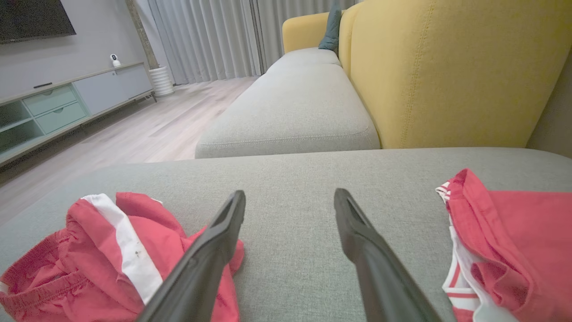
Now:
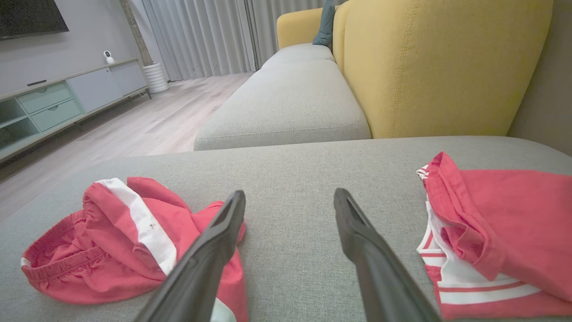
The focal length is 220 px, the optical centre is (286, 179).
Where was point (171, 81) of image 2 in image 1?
[177, 84]
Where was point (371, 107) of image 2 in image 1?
[380, 114]
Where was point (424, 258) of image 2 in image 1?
[452, 299]
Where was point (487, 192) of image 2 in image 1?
[522, 220]
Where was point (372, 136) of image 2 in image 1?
[381, 145]
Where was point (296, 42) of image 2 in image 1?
[301, 46]
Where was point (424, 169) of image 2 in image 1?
[445, 187]
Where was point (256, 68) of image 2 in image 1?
[261, 72]
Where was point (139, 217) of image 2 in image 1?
[124, 241]
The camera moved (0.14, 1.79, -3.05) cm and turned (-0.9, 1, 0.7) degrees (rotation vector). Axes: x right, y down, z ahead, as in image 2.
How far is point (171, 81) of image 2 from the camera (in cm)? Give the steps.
In image 1: (177, 84)
Lens distortion: small
Without the rotation = (177, 84) rotated by (0.9, -1, -0.7) degrees = (170, 80)
Shift in x = 170 - 171 = -1 px, too small to triangulate
Estimated depth ~ 379.4 cm
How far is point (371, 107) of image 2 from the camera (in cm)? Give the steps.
In image 1: (380, 114)
Lens distortion: small
Without the rotation = (380, 114) rotated by (0.9, -1, -0.7) degrees = (375, 110)
Shift in x = 375 - 371 = 4 px, too small to triangulate
Estimated depth ~ 65.5 cm
